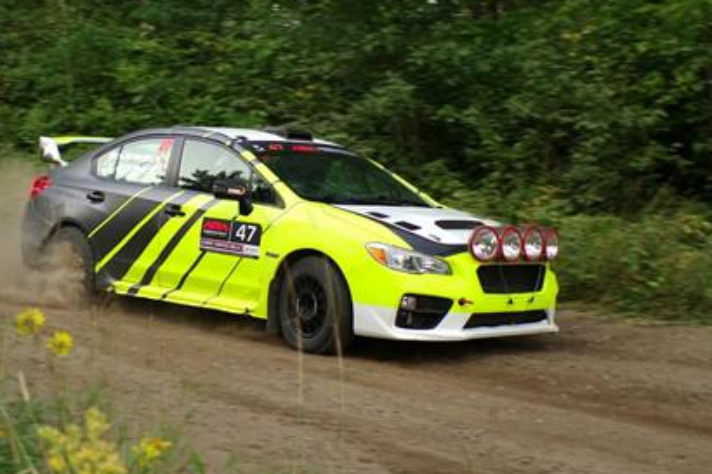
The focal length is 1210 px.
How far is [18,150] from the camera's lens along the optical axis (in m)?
19.0

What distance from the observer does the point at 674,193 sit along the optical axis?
46.7 feet

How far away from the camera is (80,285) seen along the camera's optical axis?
10725mm

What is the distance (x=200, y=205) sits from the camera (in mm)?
9854

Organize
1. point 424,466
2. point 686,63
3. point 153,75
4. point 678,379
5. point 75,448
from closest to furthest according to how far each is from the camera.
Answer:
point 75,448
point 424,466
point 678,379
point 686,63
point 153,75

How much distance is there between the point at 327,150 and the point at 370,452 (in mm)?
4708

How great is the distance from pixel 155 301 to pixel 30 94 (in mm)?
10180

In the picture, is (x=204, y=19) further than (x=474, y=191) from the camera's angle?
Yes

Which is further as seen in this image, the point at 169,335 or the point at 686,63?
the point at 686,63

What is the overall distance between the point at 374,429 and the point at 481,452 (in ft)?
2.06

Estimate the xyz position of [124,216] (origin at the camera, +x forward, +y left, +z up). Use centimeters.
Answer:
(1041, 202, 18)

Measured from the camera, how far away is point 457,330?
8.75 meters

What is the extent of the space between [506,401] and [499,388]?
0.47m

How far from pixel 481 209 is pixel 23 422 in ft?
32.6

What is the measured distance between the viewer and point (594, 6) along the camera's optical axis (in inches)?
615

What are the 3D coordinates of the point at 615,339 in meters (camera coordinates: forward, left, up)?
(9.92, -2.05, -0.81)

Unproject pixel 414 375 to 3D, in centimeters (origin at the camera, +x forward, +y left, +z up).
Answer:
(837, -39, -95)

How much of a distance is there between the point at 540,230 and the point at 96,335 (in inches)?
134

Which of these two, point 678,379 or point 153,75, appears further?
point 153,75

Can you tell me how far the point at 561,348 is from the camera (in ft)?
31.3

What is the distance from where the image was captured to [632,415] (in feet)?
24.2

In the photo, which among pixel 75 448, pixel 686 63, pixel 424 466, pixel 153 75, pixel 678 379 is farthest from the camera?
pixel 153 75

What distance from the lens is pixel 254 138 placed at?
1019cm
